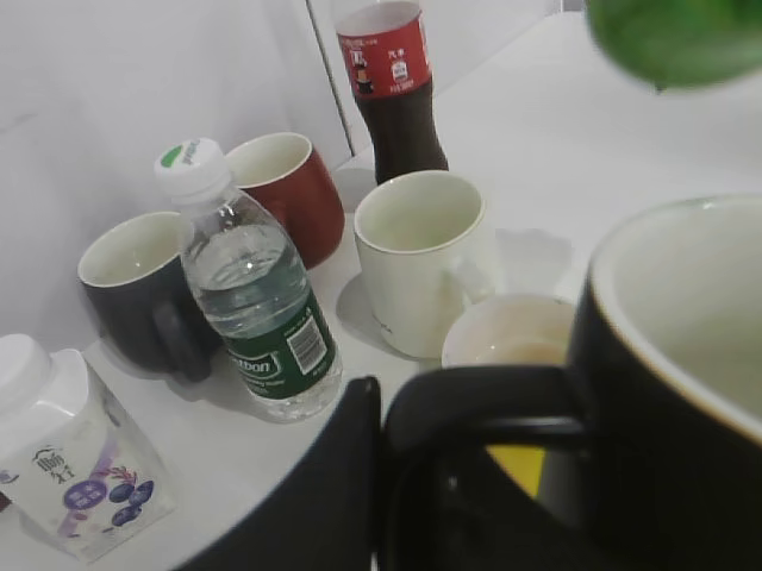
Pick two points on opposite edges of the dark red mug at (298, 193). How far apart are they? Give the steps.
Real size ≈ 11.0 cm
Opposite edges: (252, 139), (340, 241)
Apparent size = √((340 - 252)² + (241 - 139)²) = 135 px
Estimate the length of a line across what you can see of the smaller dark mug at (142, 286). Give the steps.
Real size ≈ 11.3 cm
Opposite edges: (122, 222), (169, 373)
Apparent size = √((169 - 122)² + (373 - 222)²) = 158 px
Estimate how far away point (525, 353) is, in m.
0.29
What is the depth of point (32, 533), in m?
0.33
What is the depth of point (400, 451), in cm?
8.9
